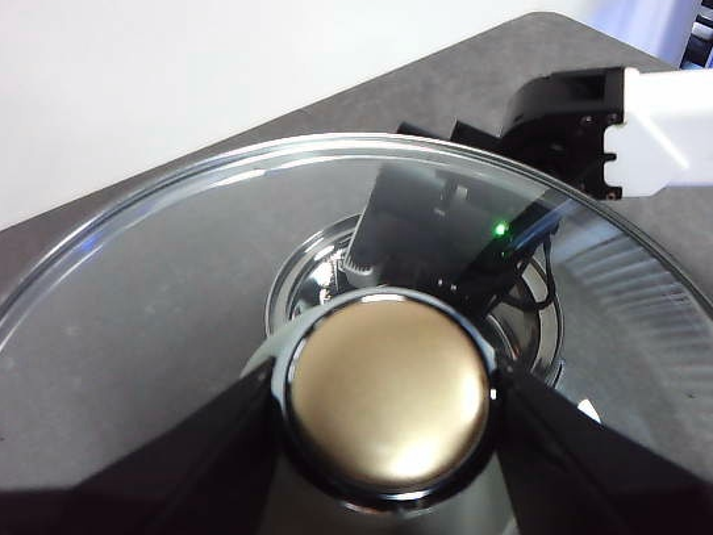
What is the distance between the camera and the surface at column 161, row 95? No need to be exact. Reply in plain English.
The depth of the surface at column 161, row 95 is 77 cm.
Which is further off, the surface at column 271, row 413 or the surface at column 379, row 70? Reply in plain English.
Comparing the surface at column 379, row 70 and the surface at column 271, row 413, the more distant object is the surface at column 379, row 70.
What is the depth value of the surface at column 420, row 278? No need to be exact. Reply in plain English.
In this image, the depth of the surface at column 420, row 278 is roughly 28 cm.
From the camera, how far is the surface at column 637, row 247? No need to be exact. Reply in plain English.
The surface at column 637, row 247 is at a depth of 21 cm.
